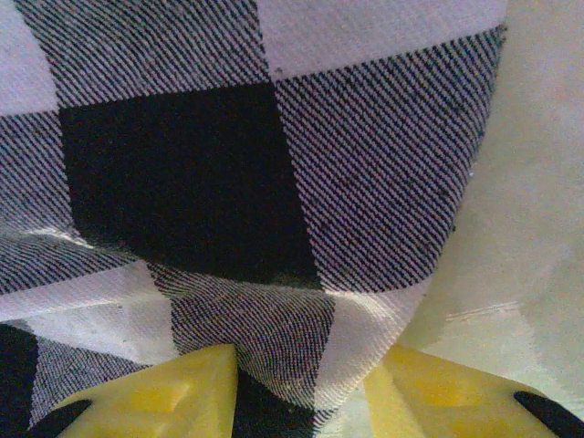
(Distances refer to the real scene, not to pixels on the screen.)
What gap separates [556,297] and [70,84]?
0.359 feet

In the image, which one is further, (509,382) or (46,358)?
(46,358)

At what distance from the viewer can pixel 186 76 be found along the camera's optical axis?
0.064 m

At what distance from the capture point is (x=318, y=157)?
0.065m

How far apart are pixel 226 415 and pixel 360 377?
0.105 feet

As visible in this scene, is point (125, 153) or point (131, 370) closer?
point (125, 153)

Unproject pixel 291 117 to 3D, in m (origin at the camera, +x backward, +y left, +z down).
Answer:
(-0.063, 0.001, -0.018)

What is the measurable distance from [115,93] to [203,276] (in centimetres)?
4.1

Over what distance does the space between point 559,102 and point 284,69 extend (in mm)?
48

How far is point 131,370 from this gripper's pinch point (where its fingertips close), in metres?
0.045

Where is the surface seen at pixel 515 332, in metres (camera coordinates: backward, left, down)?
(-0.085, -0.053, 0.027)

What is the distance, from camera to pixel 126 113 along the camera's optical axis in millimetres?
67

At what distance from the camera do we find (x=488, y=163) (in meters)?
0.067

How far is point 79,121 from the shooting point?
6.7cm

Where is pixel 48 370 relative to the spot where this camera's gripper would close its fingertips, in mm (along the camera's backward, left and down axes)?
(-4, 69, 5)

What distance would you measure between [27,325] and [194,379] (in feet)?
0.180

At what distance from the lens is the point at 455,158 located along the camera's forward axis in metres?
0.063

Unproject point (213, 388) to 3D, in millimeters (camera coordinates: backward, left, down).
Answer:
(-70, 16, 34)

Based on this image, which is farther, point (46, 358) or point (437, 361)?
point (46, 358)

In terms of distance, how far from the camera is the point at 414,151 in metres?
0.063

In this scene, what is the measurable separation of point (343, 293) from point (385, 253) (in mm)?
12

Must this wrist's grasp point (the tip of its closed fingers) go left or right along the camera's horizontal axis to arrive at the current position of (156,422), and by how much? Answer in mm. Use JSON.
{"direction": "left", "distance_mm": 24}

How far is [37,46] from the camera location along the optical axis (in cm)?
6.3

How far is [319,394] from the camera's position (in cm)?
8.4
